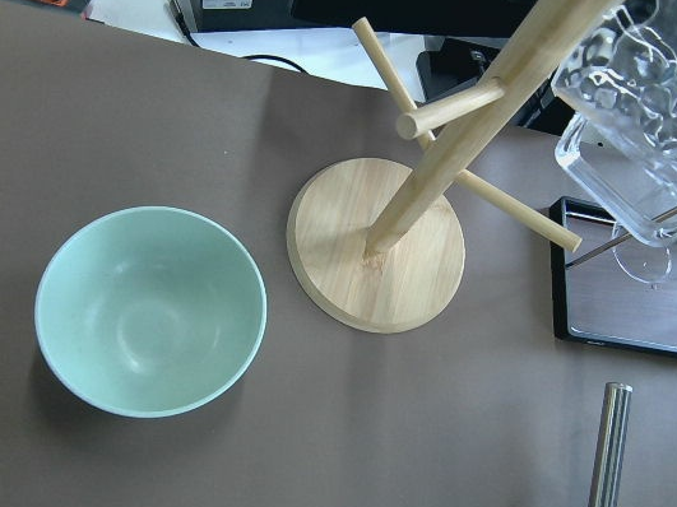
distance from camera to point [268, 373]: 422 mm.
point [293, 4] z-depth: 494 mm.
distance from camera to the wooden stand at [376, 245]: 453 mm.
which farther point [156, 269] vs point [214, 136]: Point [214, 136].
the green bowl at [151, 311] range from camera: 405 mm.
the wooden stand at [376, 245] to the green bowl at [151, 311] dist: 171 mm.
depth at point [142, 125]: 467 mm.
